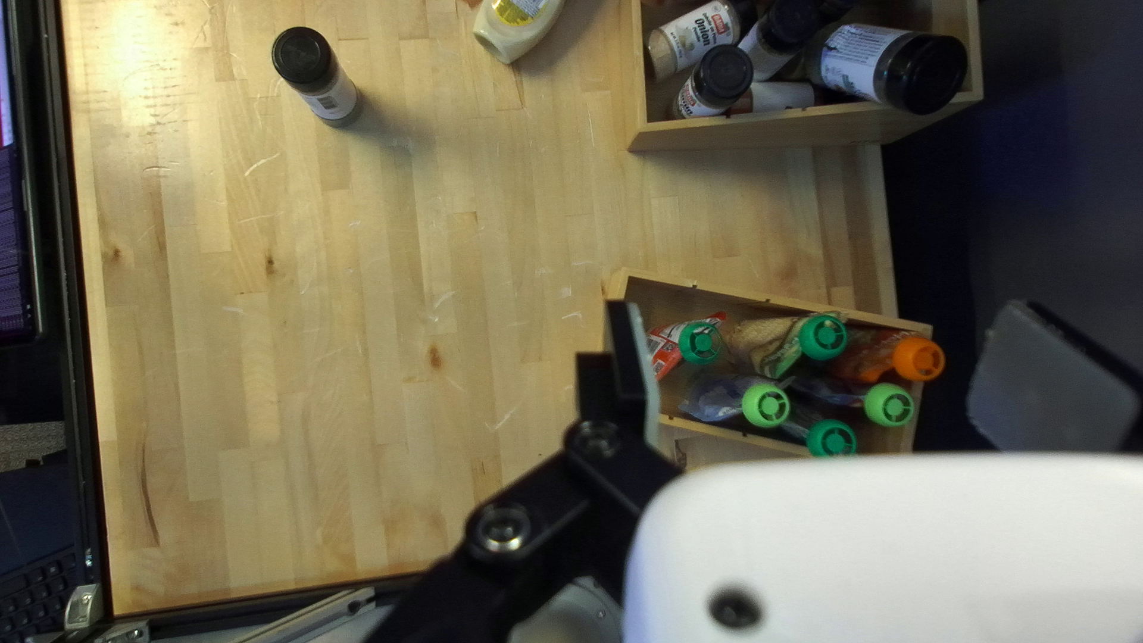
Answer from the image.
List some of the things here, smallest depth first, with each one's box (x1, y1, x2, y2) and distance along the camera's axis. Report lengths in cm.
spice bottle: [805, 24, 968, 115]; 44.8 cm
pouch with green cap: [789, 376, 916, 427]; 46.0 cm
spice bottle: [272, 27, 362, 127]; 47.8 cm
pouch with orange cap: [829, 326, 945, 383]; 48.9 cm
spice bottle: [669, 45, 752, 119]; 49.7 cm
spice bottle: [738, 0, 822, 82]; 50.0 cm
pouch with green cap: [726, 312, 847, 379]; 52.0 cm
pouch with green cap: [780, 405, 857, 457]; 52.7 cm
wooden box: [624, 0, 983, 152]; 55.5 cm
pouch with green cap: [679, 375, 791, 428]; 55.7 cm
spice bottle: [645, 0, 757, 81]; 56.1 cm
black laptop: [0, 0, 106, 643]; 56.2 cm
spice bottle: [727, 82, 825, 115]; 57.0 cm
pouch with green cap: [647, 312, 726, 380]; 58.0 cm
wooden box: [605, 269, 932, 469]; 60.4 cm

